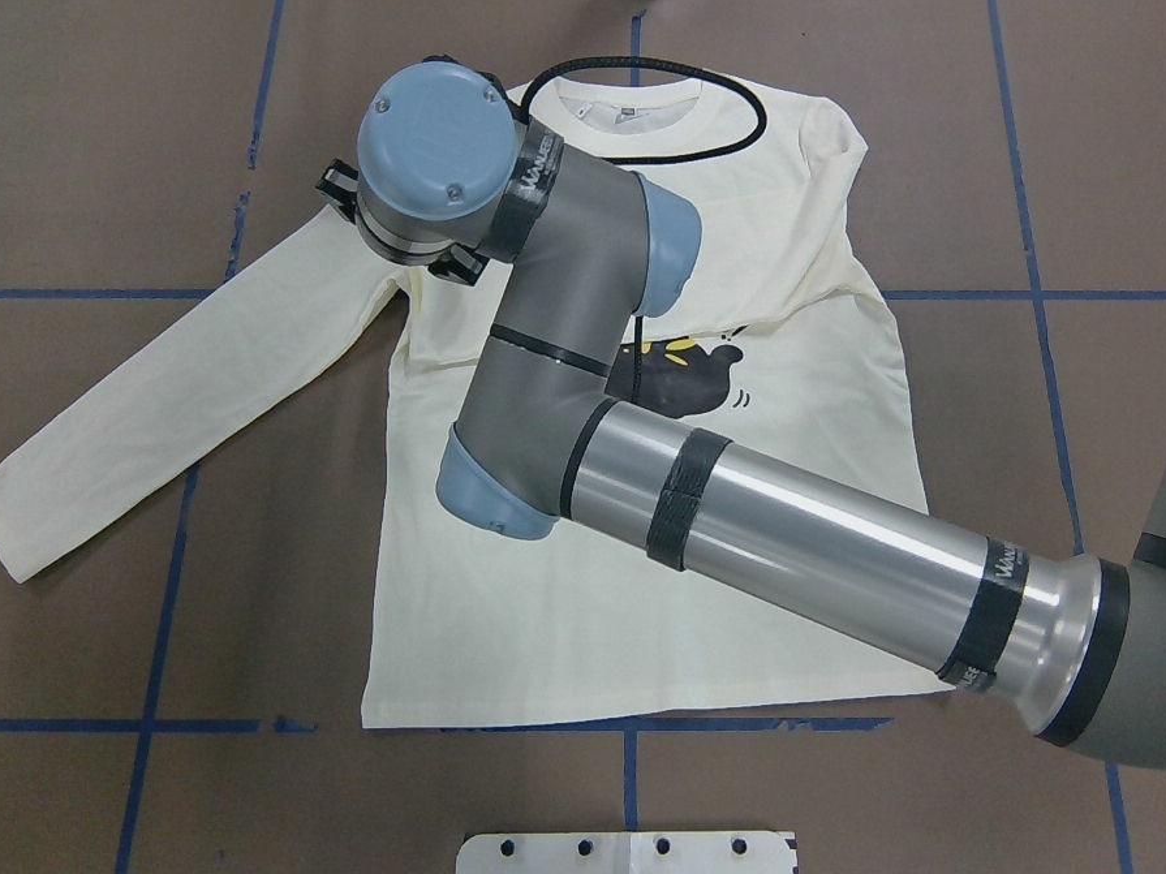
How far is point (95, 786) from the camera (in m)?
0.735
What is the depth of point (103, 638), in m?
0.777
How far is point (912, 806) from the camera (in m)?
0.738
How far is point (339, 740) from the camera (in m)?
0.753
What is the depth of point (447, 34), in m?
1.019
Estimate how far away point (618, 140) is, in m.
0.960
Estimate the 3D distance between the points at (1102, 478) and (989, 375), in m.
0.137
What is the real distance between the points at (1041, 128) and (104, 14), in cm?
104.3
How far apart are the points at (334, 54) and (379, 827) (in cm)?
77.7
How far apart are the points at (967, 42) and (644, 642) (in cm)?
74.8
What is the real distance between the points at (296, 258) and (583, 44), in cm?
39.3
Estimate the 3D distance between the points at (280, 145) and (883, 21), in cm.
67.4
